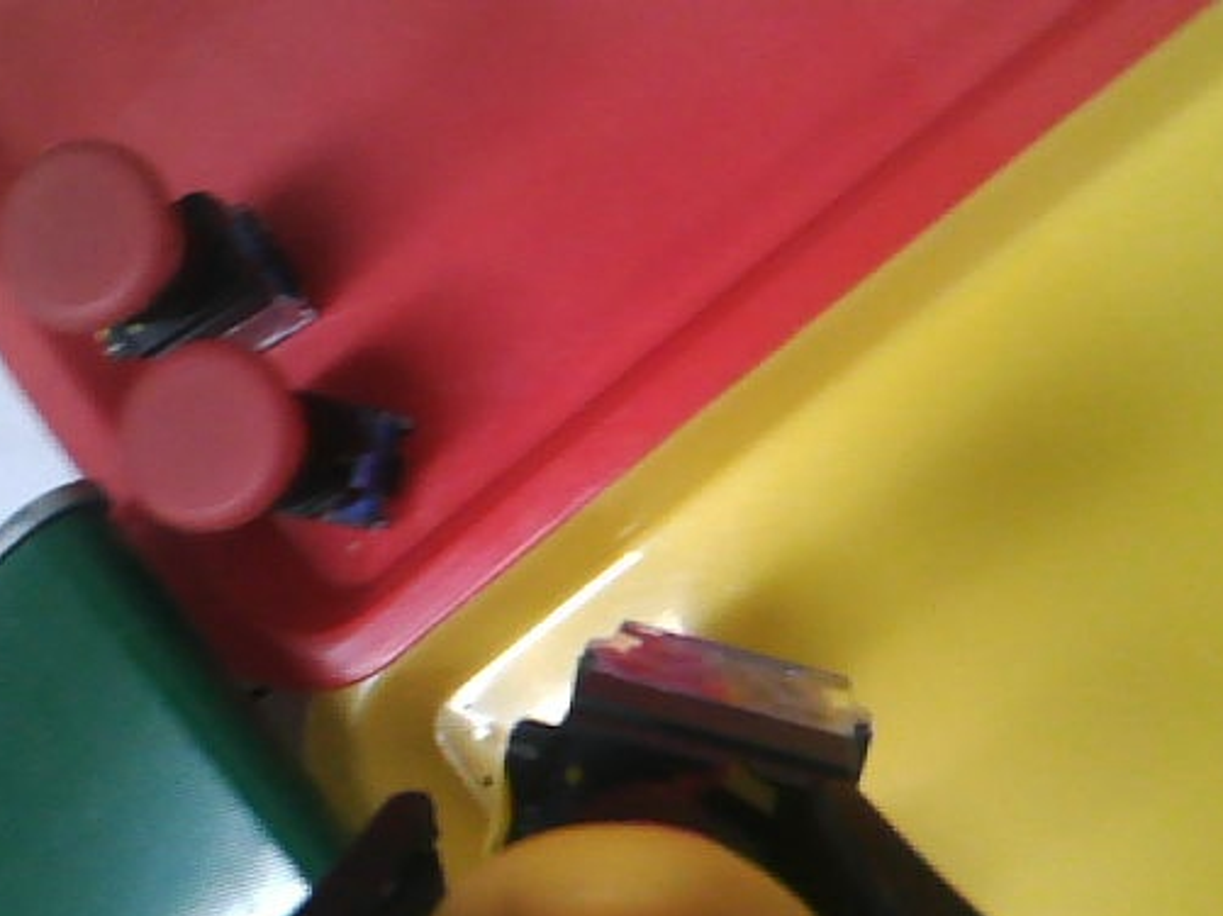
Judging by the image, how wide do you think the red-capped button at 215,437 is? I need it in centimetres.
4 cm.
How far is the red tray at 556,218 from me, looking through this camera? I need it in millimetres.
308 mm.
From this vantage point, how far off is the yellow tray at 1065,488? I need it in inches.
12 in.
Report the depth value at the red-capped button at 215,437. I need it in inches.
9 in.
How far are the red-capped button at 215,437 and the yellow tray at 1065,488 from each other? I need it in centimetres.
20 cm.
